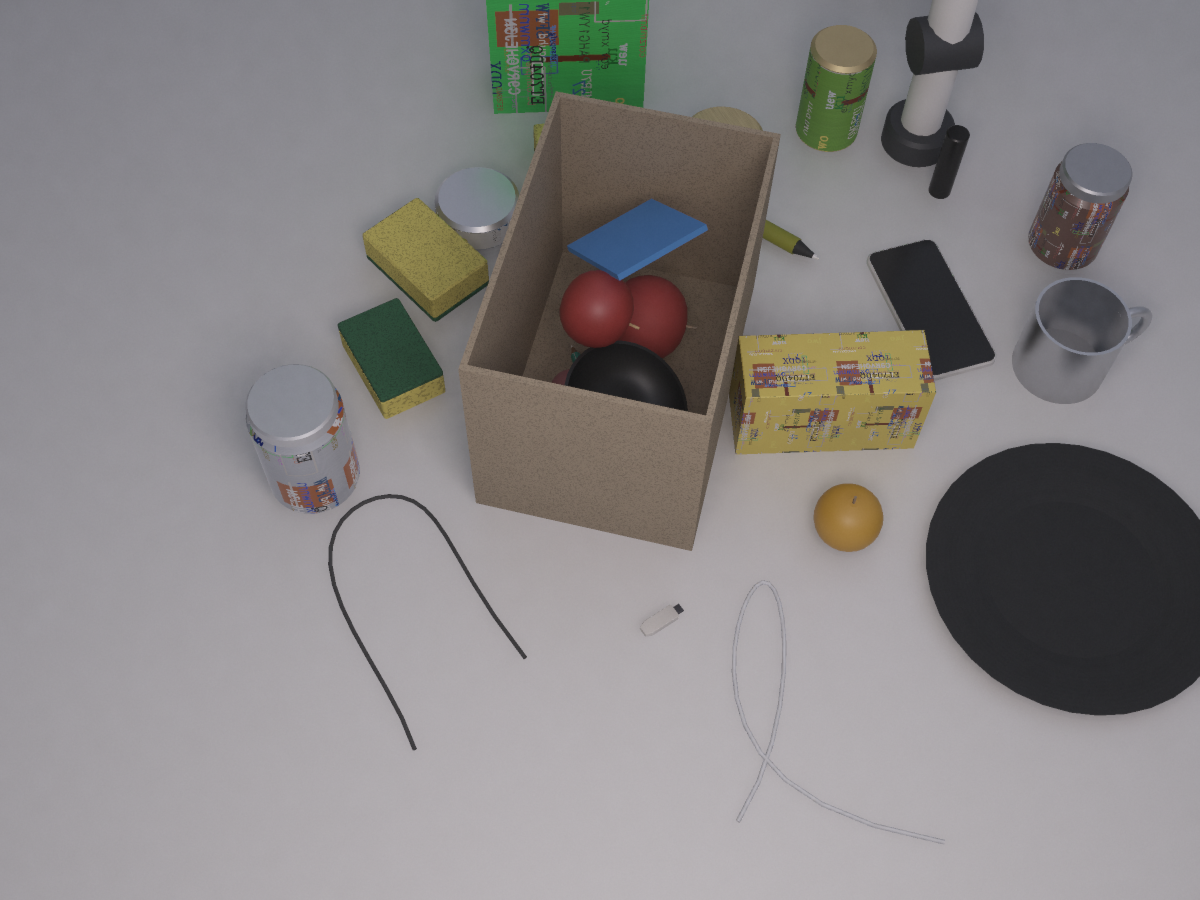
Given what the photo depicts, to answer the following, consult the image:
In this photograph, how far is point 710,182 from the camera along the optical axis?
130.0 centimetres

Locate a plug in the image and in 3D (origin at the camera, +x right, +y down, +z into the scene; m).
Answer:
[661,620], at (0.053, 0.147, 1.235)

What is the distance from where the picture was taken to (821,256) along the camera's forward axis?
56.90 inches

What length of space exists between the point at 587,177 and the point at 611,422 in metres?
0.32

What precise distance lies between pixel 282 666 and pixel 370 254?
430 millimetres

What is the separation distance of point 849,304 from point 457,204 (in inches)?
15.79

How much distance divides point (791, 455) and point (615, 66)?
18.16 inches

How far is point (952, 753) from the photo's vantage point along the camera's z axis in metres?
1.19

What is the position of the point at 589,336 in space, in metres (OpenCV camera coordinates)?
(-0.009, -0.096, 1.219)

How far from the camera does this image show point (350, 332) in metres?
1.35

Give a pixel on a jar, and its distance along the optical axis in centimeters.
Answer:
[1080,206], 135.5 centimeters

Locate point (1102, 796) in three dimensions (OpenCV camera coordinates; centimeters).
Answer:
(41.0, 28.3, 117.1)

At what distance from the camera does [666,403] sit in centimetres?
128.1

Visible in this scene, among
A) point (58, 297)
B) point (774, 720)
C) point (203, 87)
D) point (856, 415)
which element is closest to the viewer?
point (774, 720)

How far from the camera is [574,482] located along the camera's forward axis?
1.22 meters

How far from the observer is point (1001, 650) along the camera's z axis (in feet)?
4.01

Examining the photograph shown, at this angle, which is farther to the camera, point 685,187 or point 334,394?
point 685,187

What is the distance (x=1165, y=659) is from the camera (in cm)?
121.9

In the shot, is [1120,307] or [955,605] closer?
[955,605]
